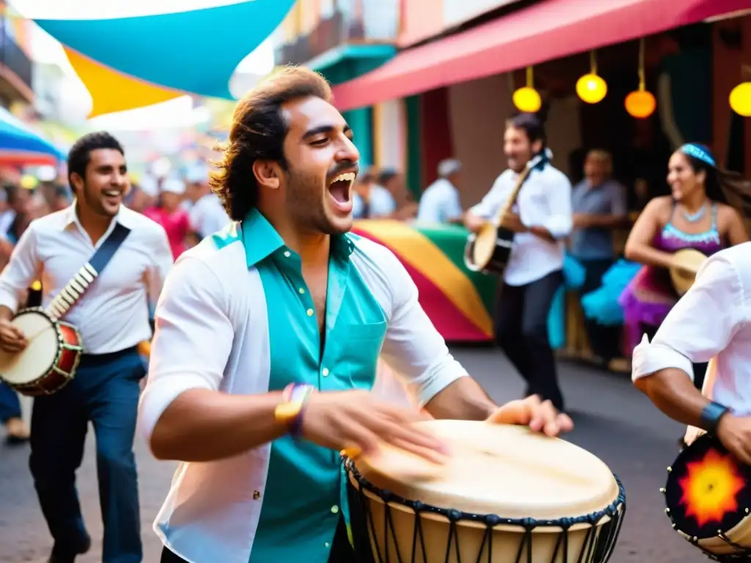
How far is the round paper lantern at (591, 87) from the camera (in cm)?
929.7
